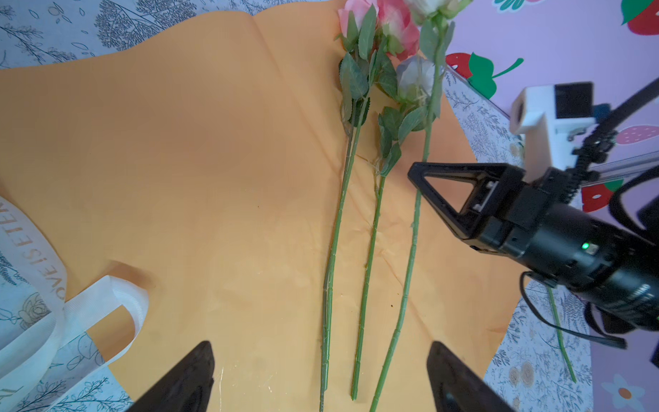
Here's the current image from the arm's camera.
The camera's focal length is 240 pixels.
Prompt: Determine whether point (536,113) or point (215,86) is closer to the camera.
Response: Point (536,113) is nearer the lens.

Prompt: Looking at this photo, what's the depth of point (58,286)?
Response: It's about 6.7 inches away.

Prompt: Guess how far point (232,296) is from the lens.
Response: It's roughly 9.1 inches from the lens.

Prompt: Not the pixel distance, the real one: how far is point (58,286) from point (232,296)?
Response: Close to 5.0 inches.

